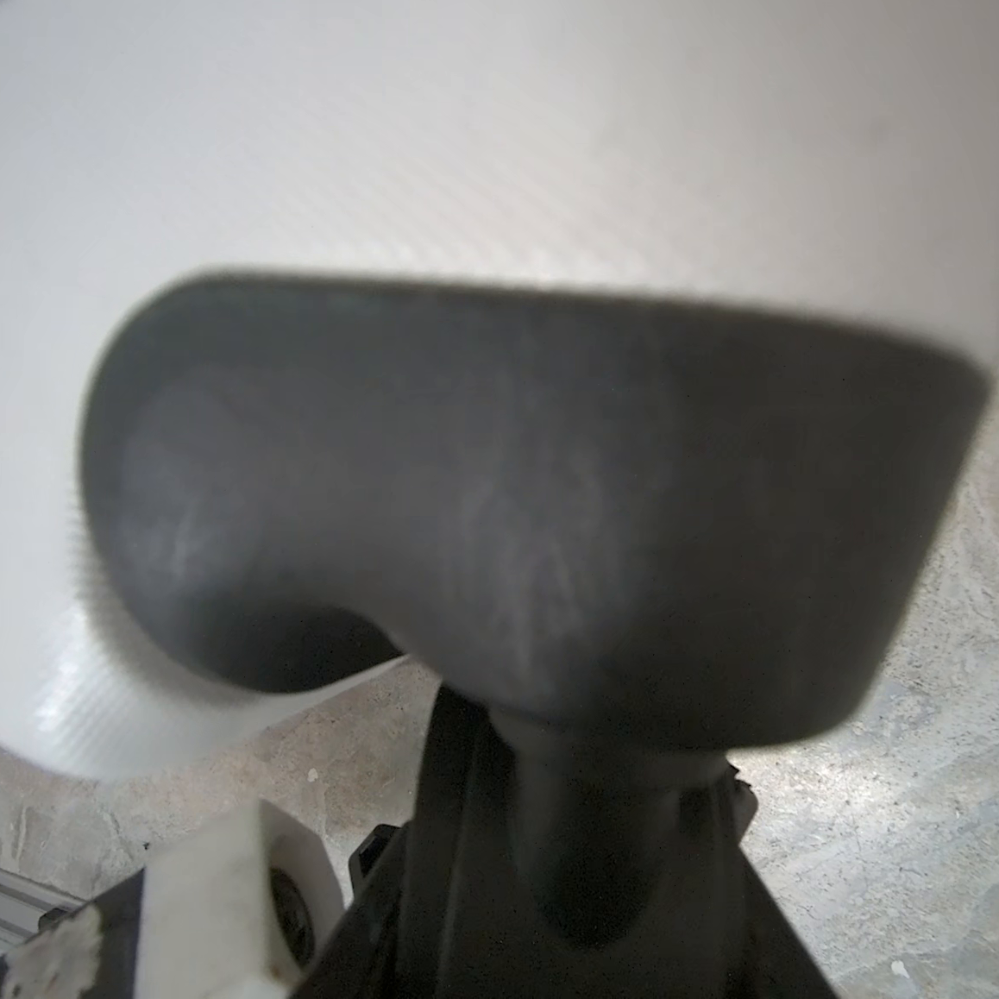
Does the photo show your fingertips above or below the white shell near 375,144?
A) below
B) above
A) below
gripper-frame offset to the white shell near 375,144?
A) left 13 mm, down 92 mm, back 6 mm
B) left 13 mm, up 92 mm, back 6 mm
B) left 13 mm, up 92 mm, back 6 mm
